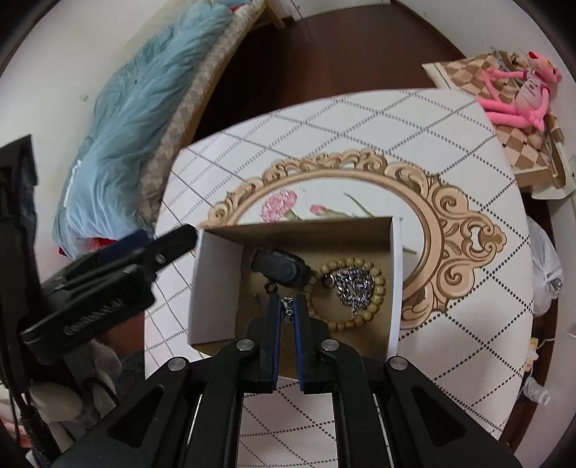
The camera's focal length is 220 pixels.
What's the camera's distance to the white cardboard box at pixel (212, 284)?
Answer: Somewhere near 0.219 m.
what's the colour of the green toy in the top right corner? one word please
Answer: pink
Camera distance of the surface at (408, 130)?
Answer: Its depth is about 0.210 m.
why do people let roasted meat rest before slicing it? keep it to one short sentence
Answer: resting helps the meat hold on to its juices when it's cut.
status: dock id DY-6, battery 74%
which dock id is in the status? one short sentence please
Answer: the dock id is DY-6.
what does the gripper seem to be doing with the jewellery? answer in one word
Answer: picking
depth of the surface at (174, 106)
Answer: It's about 0.499 m away.
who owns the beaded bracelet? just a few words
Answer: can't tell from the photo
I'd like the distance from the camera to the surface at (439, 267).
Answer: That's 0.170 m.
